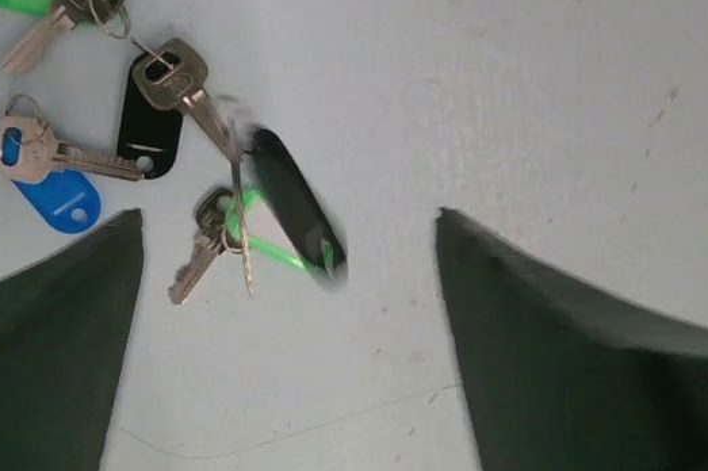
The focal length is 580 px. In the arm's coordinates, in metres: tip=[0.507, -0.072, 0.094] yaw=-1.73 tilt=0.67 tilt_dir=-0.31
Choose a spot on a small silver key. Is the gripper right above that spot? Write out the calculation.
Small silver key: pixel (171, 87)
Spot straight below the gripper: (269, 158)
Offset right in the picture ≈ -0.035 m
Offset up in the picture ≈ 0.028 m
Picture right, in the arm's axes = (cos(yaw), sin(yaw)) = (cos(-1.73), sin(-1.73)) = (-0.159, -0.987)
Picture up, in the arm's axes = (-sin(yaw), cos(yaw)) = (0.987, -0.159)
Move = offset right × picture right + offset up × picture up = -0.035 × (-0.159, -0.987) + 0.028 × (0.987, -0.159) = (0.033, 0.030) m
New position = tip + move = (0.507, -0.072) + (0.033, 0.030) = (0.540, -0.042) m
Length of the move = √(0.033² + 0.030²) = 0.045 m
Lined up (within 0.02 m)? 0.045 ≥ 0.02, so no
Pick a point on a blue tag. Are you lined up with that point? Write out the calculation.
Blue tag: pixel (62, 196)
Spot straight below the gripper: (269, 158)
Offset right in the picture ≈ -0.076 m
Offset up in the picture ≈ -0.011 m
Picture right, in the arm's axes = (cos(yaw), sin(yaw)) = (cos(-1.73), sin(-1.73)) = (-0.159, -0.987)
Picture up, in the arm's axes = (-sin(yaw), cos(yaw)) = (0.987, -0.159)
Move = offset right × picture right + offset up × picture up = -0.076 × (-0.159, -0.987) + (-0.011) × (0.987, -0.159) = (0.001, 0.077) m
New position = tip + move = (0.507, -0.072) + (0.001, 0.077) = (0.508, 0.005) m
Length of the move = √(0.001² + 0.077²) = 0.077 m
Lined up (within 0.02 m)? 0.077 ≥ 0.02, so no
